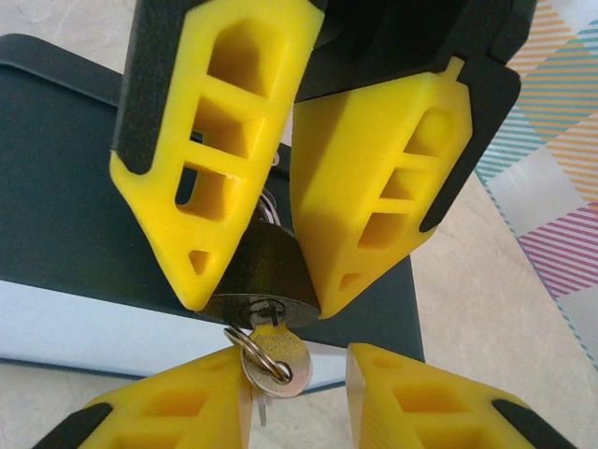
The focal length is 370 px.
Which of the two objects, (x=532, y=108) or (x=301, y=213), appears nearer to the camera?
(x=301, y=213)

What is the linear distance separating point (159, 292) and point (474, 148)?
9.4 centimetres

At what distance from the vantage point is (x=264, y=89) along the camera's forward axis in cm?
6.1

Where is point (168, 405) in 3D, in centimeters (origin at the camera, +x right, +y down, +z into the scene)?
(-2.5, 3.5, 7.2)

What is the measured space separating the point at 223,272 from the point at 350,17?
0.240 feet

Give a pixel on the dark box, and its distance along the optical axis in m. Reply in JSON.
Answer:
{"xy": [64, 188], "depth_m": 0.113}

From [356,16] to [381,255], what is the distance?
0.061 metres

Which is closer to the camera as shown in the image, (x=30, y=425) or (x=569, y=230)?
(x=30, y=425)

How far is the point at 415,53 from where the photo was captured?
0.072m

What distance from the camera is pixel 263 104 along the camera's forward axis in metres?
0.060

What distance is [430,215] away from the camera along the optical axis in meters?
0.087

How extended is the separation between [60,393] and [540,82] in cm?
55.7

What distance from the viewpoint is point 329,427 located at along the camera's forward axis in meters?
0.244

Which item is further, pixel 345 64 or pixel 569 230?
pixel 569 230

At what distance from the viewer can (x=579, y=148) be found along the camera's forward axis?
0.418m

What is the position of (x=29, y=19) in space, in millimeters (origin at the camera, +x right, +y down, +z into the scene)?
(-209, -163, 287)

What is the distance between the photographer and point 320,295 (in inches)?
3.58

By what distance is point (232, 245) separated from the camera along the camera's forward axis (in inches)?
2.83
